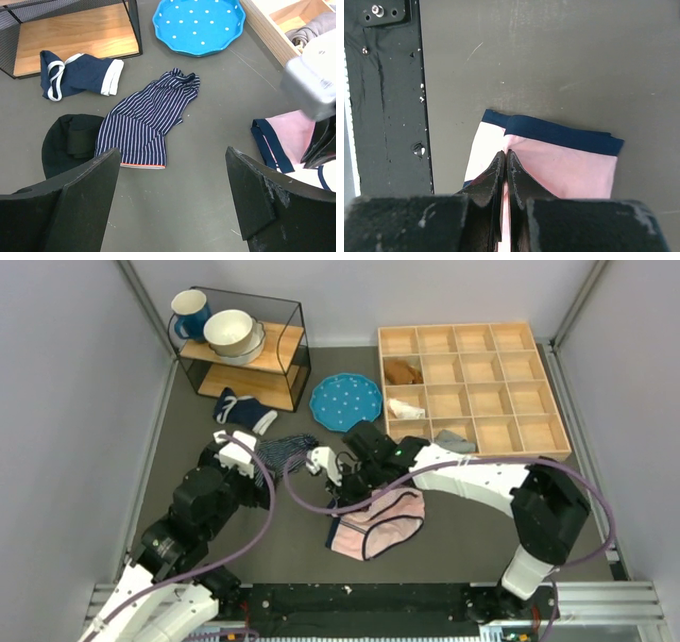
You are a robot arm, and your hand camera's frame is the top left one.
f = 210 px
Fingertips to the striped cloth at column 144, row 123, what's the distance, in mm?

Looks like 234 millimetres.

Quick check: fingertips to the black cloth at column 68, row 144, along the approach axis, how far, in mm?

The black cloth at column 68, row 144 is 104 millimetres ahead.

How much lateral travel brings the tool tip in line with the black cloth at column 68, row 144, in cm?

Close to 16.5 centimetres to the left.

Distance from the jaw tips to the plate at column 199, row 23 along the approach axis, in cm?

Approx. 38.3 centimetres.

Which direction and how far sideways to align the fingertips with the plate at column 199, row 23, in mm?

Around 60 millimetres to the right.

